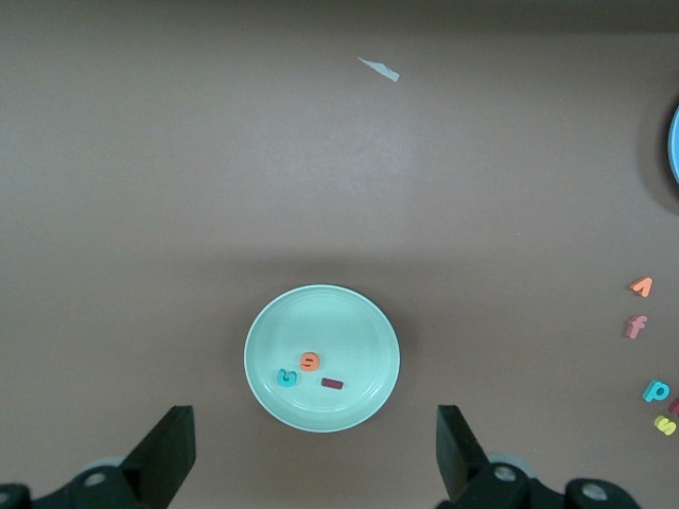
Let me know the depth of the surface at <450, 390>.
0.555m
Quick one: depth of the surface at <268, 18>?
0.485m
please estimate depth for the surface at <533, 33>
0.490m
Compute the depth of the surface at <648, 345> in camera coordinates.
0.548m
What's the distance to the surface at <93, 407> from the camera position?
0.555m
